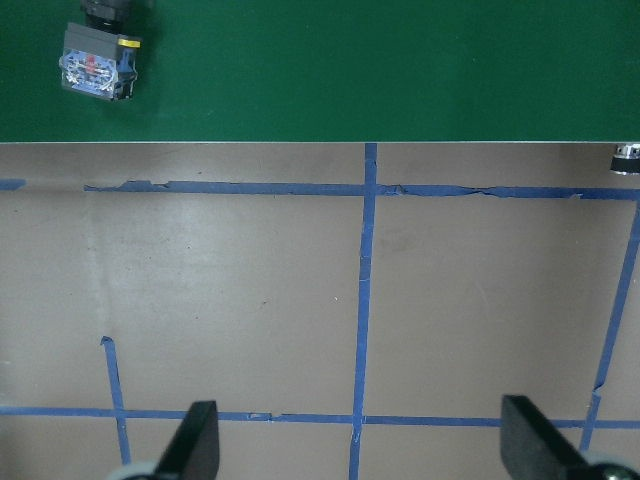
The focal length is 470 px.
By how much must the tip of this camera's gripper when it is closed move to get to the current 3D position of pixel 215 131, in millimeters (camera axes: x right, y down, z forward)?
(-84, -131, 156)

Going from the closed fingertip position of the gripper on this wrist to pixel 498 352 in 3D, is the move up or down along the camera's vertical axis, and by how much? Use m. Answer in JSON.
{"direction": "down", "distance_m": 0.051}

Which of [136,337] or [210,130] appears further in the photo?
[136,337]

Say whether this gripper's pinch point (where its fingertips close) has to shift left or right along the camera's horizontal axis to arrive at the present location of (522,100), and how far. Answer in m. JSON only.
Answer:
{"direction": "right", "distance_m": 0.121}

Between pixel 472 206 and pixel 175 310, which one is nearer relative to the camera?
pixel 472 206

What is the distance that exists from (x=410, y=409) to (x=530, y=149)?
0.27m

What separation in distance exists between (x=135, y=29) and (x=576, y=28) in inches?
11.21

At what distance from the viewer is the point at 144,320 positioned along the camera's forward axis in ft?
1.46

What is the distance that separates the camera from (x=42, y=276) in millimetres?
432

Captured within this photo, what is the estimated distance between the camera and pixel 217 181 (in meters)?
0.40

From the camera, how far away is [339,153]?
1.288 ft

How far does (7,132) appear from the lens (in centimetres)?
32.0

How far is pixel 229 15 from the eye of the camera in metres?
0.30

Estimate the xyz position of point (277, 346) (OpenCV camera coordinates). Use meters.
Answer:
(-0.043, 0.103, 0.451)

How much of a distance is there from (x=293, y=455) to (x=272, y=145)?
0.32 meters

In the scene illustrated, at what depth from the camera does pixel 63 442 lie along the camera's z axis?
1.613 feet

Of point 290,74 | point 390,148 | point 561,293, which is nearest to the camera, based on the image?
point 290,74

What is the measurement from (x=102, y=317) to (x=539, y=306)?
1.354ft

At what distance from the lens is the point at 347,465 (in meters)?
0.49

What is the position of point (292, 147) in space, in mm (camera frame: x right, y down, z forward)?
(-25, -78, 392)

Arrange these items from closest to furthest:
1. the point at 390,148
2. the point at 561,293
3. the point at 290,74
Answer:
the point at 290,74 < the point at 390,148 < the point at 561,293

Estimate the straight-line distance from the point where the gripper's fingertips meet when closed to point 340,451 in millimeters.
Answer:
367

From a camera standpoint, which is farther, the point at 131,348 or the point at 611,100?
the point at 131,348

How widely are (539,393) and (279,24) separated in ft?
1.36

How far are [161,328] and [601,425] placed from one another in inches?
17.82

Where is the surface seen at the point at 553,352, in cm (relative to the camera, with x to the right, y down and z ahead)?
(22.3, 10.8, 44.7)

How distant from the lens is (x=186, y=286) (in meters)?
0.43
